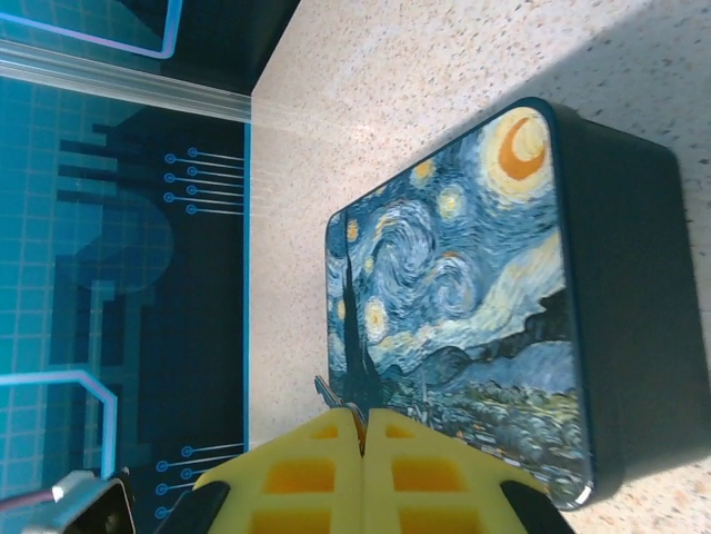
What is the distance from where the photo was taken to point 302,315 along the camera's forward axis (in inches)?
20.57

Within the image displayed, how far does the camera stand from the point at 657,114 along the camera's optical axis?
17.6 cm

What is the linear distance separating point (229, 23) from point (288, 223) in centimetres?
33.3

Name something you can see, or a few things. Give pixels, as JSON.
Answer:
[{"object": "key", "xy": [337, 398]}]

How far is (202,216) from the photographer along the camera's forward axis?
0.81m

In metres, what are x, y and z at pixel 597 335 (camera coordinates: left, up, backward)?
(-0.069, -0.018, -0.125)

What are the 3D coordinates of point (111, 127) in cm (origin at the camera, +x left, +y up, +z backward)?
(42.9, 25.2, -75.4)

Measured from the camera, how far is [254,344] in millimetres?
708

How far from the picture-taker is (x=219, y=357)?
0.79 m

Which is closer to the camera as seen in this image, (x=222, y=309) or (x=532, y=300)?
(x=532, y=300)

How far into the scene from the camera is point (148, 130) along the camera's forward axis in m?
0.78

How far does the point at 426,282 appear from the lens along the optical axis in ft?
0.61

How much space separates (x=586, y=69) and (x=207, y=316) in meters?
0.72

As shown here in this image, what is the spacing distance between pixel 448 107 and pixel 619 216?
0.18 m

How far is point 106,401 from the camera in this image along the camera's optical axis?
2.295ft

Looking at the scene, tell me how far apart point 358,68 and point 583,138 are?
329 millimetres

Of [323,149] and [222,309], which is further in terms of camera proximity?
[222,309]

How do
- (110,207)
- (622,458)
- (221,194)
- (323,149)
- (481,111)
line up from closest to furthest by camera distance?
1. (622,458)
2. (481,111)
3. (323,149)
4. (110,207)
5. (221,194)
